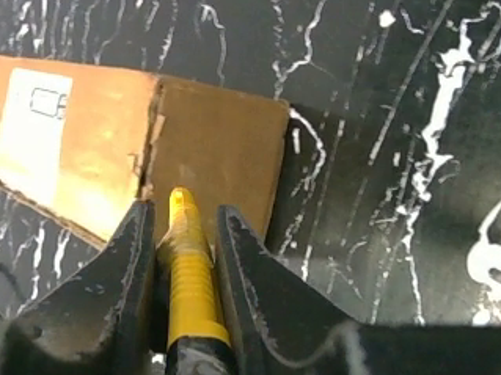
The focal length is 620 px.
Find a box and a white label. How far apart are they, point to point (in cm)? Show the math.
Box: pixel (82, 140), depth ~ 27.6 cm
White label: pixel (36, 101), depth ~ 32.0 cm
Difference in the image plane ~ 3.8 cm
Depth difference = 32.0 - 27.6 = 4.4 cm
Straight-line distance = sqrt(difference in the image plane**2 + depth difference**2) = sqrt(3.8**2 + 4.4**2) = 5.8 cm
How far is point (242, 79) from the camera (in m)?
0.309
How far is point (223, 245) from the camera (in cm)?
11.3
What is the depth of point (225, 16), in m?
0.327
